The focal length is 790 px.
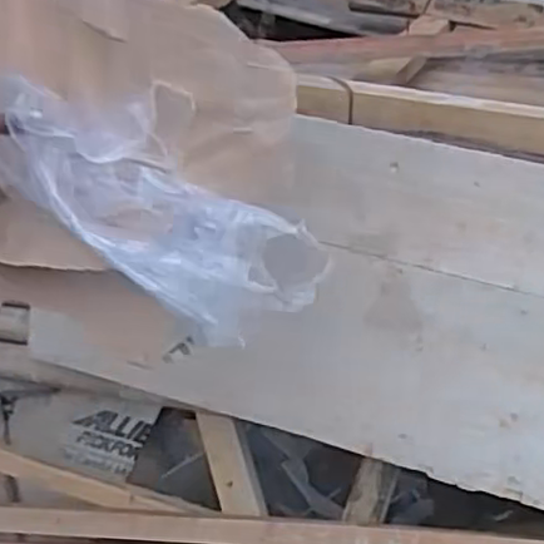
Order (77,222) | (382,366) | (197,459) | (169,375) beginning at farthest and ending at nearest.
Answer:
(197,459)
(169,375)
(382,366)
(77,222)

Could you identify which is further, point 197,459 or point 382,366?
point 197,459

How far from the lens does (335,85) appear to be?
1115 mm

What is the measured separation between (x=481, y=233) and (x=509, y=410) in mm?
221

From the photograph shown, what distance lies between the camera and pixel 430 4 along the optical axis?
150.6 centimetres

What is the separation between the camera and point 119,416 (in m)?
1.41

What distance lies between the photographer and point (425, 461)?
0.99 metres

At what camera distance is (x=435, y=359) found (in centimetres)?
96.3

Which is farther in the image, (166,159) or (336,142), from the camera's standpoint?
(336,142)

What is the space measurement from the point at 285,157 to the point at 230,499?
69.2cm

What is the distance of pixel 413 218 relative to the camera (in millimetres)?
981

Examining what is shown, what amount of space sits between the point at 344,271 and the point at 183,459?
0.61m

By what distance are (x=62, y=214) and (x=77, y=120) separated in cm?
8.8

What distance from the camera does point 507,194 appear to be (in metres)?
0.94

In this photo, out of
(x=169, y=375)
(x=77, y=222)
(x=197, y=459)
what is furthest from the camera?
(x=197, y=459)

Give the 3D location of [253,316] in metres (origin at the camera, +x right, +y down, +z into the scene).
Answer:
(-0.015, 0.041, 0.715)

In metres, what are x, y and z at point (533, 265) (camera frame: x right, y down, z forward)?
(0.317, -0.009, 0.927)

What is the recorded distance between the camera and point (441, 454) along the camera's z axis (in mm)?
973

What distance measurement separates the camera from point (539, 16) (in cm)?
139.9

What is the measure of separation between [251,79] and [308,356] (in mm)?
432

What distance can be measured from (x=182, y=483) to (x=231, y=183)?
809 mm

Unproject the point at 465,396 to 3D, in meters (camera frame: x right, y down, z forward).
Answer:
(0.239, 0.154, 0.946)

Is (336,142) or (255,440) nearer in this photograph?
(336,142)
